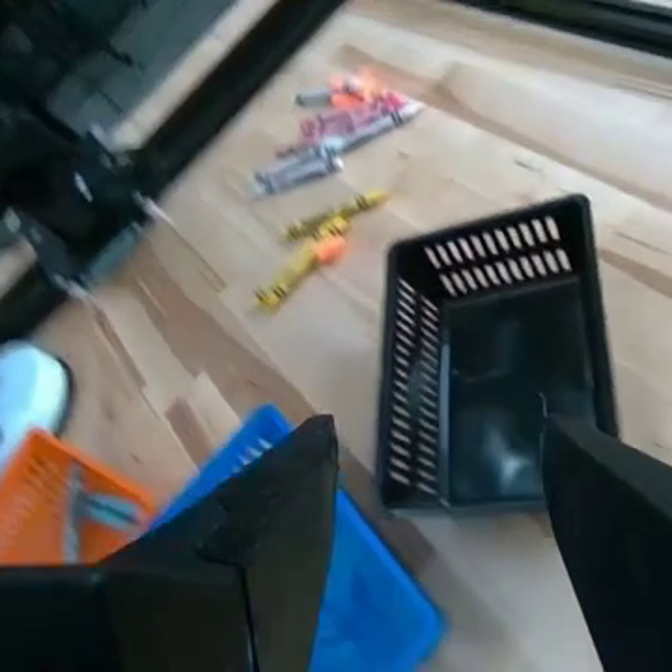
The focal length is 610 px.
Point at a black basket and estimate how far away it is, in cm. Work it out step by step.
Pixel: (497, 363)
Opposite edges: (471, 223), (504, 507)
Span in the image = √((504 − 471)² + (507 − 223)²) = 286 px
Real span ≈ 15.0 cm
Depth = focal length × real span ÷ span in the image = 610 × 15.0 ÷ 286 = 32.0 cm
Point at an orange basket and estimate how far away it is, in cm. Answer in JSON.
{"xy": [15, 534], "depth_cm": 41.9}
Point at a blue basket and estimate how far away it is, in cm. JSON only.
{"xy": [381, 628], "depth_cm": 30.4}
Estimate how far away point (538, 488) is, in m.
0.301
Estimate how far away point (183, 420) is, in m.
0.438
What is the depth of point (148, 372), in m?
0.480
